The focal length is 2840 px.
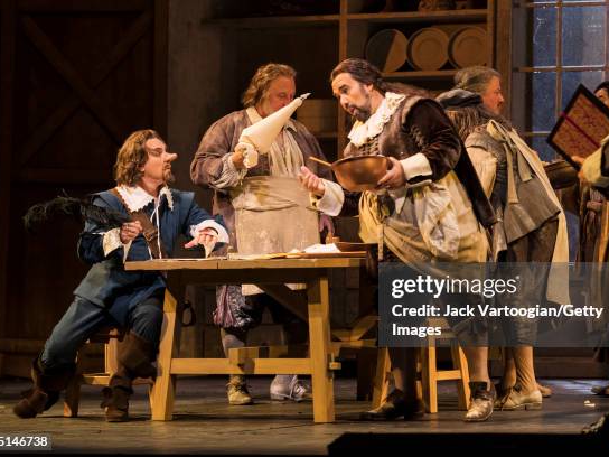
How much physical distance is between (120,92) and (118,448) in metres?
7.98

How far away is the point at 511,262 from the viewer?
11.8m

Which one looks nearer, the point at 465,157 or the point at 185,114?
the point at 465,157

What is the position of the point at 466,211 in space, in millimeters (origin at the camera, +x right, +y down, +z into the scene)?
(603, -65, 10576)

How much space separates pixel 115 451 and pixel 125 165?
341cm

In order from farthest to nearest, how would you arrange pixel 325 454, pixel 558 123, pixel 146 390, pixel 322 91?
pixel 322 91, pixel 146 390, pixel 558 123, pixel 325 454

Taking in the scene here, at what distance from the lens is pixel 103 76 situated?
1624cm

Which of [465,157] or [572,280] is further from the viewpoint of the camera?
[572,280]

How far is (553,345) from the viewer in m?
15.8

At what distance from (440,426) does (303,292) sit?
207 centimetres

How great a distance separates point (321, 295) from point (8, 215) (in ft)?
20.1

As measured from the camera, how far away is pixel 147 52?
53.2 ft

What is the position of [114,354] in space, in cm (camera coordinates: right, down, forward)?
(-77, 51, 1152)

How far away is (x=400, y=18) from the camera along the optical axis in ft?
53.6

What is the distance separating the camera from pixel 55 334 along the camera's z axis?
430 inches

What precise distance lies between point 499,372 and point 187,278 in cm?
522

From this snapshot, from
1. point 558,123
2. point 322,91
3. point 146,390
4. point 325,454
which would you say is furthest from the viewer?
point 322,91

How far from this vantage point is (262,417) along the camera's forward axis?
11.1 metres

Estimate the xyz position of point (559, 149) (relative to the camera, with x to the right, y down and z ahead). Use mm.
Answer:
(852, -264, 9489)

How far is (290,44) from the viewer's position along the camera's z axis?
17.6m

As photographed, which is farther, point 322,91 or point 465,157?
point 322,91

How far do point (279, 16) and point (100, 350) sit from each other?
228 centimetres

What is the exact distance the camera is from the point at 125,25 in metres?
16.3
